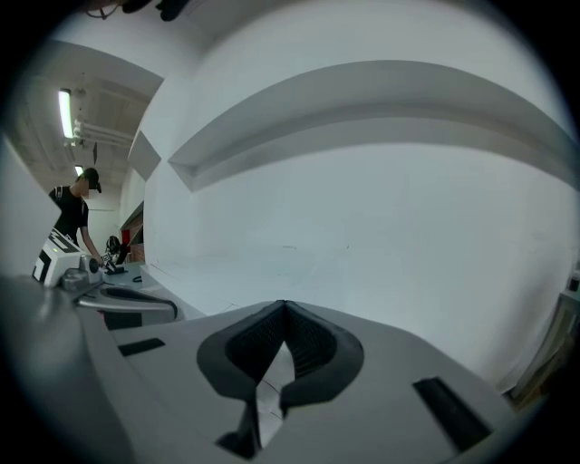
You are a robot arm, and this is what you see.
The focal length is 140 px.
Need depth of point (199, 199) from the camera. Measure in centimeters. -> 61.1 cm.
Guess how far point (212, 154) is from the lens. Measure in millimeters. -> 559 mm.
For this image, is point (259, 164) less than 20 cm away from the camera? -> Nope.
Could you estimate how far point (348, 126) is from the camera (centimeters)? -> 33.4 cm.
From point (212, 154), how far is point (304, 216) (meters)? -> 0.555 m.
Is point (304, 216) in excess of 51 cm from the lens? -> Nope.
